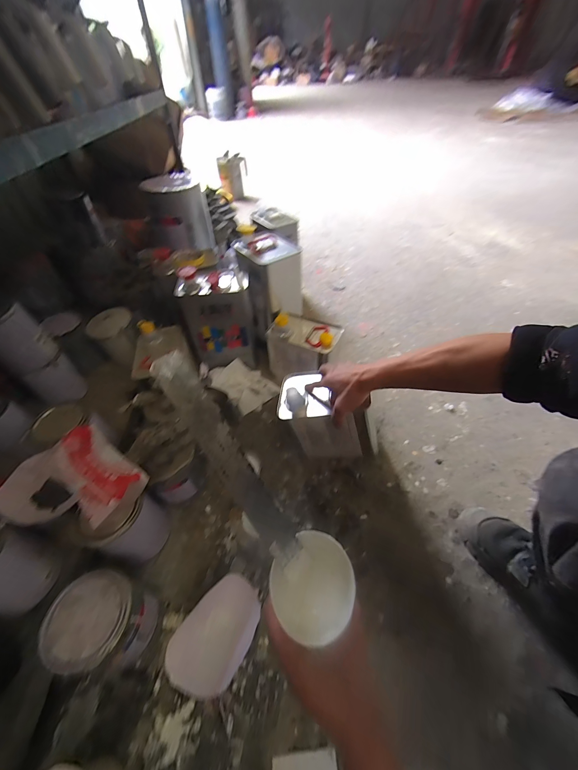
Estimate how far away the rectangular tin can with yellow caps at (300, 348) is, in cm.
77.3
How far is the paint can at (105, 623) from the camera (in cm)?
42.2
